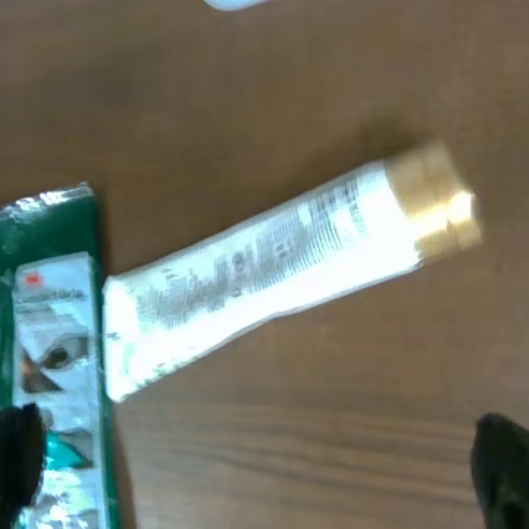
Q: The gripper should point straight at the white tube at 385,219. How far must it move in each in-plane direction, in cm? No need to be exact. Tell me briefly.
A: Just 6 cm right and 0 cm up.
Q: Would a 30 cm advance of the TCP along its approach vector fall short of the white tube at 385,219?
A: nope
